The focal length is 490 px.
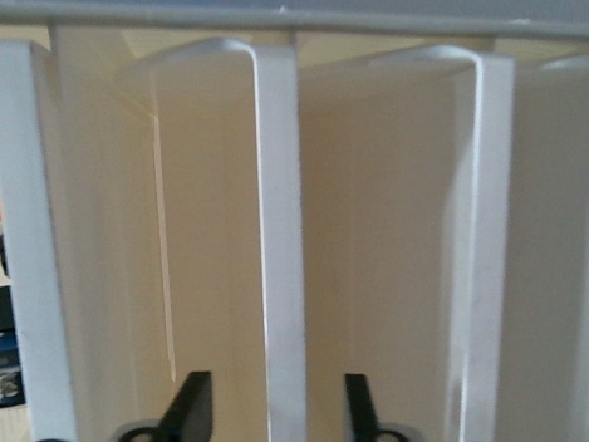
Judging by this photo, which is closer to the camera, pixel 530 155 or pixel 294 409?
pixel 294 409

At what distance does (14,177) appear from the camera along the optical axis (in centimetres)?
12.3

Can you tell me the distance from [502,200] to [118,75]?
0.479 feet

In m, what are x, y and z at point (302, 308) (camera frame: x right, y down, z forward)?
(0.002, 0.026, 0.144)

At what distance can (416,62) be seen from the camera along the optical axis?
0.153 m

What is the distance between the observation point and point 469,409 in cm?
16.0

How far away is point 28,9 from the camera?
116 mm

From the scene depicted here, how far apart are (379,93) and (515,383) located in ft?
0.537

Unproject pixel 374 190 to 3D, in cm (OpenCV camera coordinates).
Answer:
(4.1, -1.6, 24.9)

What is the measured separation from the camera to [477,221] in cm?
15.4

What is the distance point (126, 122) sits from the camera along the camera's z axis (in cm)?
25.0

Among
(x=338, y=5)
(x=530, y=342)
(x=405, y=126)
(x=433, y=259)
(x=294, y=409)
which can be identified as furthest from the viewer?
(x=530, y=342)

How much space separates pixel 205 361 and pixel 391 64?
377 millimetres

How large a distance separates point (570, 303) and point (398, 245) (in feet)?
0.256

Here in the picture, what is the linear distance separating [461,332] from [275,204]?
78 millimetres

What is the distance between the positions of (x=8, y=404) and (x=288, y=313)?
0.093 meters

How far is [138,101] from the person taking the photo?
0.904 feet

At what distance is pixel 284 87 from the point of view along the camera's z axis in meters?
0.134

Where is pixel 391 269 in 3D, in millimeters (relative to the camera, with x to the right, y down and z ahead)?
(46, 23, 230)

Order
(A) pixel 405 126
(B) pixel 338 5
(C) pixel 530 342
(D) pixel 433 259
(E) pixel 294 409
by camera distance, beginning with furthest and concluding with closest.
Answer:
(C) pixel 530 342
(A) pixel 405 126
(D) pixel 433 259
(E) pixel 294 409
(B) pixel 338 5

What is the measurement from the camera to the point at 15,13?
0.117m

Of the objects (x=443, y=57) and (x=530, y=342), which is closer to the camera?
(x=443, y=57)

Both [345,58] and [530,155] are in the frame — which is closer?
[345,58]
